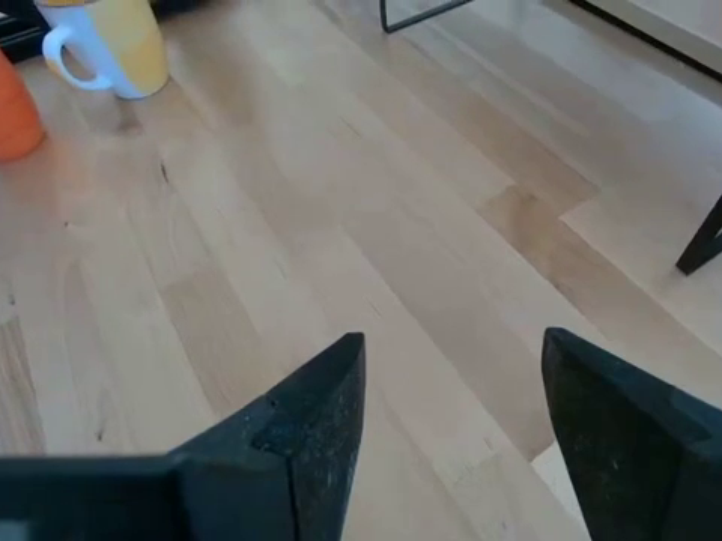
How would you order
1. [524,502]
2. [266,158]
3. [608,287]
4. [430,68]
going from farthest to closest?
[430,68] → [266,158] → [608,287] → [524,502]

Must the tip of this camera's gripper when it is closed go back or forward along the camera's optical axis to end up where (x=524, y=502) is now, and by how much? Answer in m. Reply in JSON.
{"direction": "forward", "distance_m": 0.146}

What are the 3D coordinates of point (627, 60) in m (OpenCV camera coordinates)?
(0.266, -0.210, 0.462)

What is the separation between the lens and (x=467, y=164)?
408mm

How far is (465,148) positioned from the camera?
0.420 metres

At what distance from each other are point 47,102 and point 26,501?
2.017 feet

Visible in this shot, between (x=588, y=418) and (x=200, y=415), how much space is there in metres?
0.277

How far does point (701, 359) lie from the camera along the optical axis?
0.281 metres

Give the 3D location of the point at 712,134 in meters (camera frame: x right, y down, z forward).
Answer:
(0.302, -0.117, 0.389)

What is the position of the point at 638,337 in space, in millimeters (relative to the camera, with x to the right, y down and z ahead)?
(178, 43, 296)

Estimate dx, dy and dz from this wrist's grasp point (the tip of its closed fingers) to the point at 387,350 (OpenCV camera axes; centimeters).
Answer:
(-0.4, 3.3, 21.2)

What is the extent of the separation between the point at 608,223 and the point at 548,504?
208mm

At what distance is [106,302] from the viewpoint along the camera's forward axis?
375mm

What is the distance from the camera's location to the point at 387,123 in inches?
17.80

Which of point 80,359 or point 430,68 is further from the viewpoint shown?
point 430,68

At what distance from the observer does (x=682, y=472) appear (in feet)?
0.187

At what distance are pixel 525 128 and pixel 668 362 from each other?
23.6 centimetres

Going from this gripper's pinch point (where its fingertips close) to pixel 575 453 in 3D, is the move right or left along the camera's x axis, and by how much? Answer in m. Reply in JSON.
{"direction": "right", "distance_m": 0.018}

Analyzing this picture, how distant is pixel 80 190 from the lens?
1.484 ft

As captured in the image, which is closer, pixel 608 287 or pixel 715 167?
pixel 608 287

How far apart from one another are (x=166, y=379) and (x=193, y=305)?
56 millimetres

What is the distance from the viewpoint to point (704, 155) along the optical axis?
37.6cm

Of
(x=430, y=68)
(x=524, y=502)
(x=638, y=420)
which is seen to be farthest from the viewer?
(x=430, y=68)

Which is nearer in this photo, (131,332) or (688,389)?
(688,389)

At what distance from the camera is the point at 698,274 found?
315 mm

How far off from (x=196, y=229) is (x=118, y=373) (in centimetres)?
12.5

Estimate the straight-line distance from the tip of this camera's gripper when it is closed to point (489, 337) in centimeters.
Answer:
21.6
